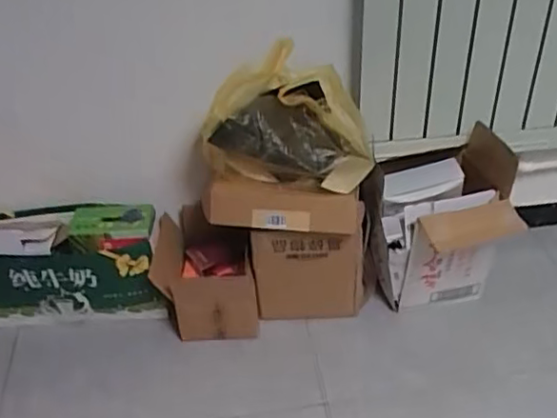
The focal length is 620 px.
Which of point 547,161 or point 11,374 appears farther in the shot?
point 547,161

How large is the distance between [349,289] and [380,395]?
0.28m

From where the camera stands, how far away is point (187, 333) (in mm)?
1561

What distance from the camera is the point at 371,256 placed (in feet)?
5.18

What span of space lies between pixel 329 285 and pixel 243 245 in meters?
0.24

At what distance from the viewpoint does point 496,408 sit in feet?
4.67

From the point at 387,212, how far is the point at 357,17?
479 millimetres

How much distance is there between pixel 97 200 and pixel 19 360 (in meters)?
0.43

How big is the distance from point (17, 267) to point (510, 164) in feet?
4.07

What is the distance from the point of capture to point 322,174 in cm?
139.5

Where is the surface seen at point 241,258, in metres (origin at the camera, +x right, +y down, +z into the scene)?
(-0.092, 0.123, 1.553)

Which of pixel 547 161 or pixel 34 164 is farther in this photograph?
pixel 547 161

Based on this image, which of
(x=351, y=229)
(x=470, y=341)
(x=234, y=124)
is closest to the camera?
(x=234, y=124)

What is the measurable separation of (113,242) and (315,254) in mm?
484

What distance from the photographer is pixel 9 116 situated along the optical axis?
4.672 ft

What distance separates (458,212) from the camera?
1453mm

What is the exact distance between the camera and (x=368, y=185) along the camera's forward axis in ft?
4.97

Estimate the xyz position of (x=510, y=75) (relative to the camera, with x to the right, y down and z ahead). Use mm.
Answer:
(574, -330, 1528)

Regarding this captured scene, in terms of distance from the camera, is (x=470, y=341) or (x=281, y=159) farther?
(x=470, y=341)

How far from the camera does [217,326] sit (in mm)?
1510

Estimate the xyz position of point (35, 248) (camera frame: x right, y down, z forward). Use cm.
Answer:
(-58.2, 9.4, 151.8)

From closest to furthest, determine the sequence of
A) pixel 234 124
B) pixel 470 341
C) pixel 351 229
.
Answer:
1. pixel 234 124
2. pixel 351 229
3. pixel 470 341

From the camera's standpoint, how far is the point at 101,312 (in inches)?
64.27
